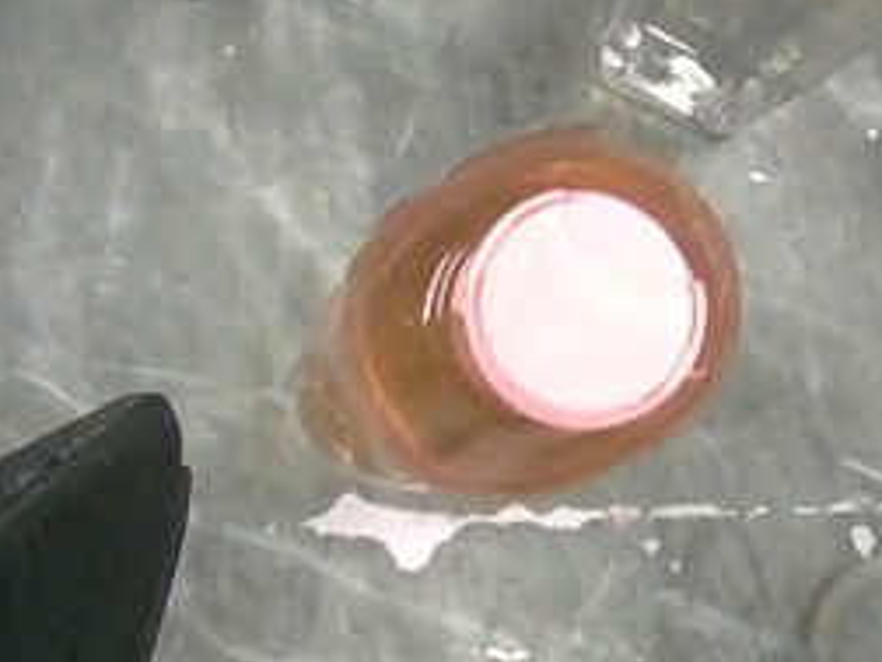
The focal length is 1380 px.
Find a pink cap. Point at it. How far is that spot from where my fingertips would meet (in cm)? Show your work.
Where the fingertips would meet: pixel (606, 415), depth ~ 14.9 cm
Pink cap: pixel (582, 306), depth ~ 17.1 cm
Ahead = object depth - fingertip depth = 17.1 - 14.9 = 2.2 cm
Right of the fingertips ~ -0.3 cm
Down from the fingertips ~ -1.1 cm
Total distance = sqrt(ahead**2 + right**2 + down**2) = sqrt(2.2**2 + (-0.3)**2 + (-1.1)**2) = 2.5 cm
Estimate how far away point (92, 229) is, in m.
0.354
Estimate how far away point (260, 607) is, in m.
0.355
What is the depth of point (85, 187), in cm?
35.5
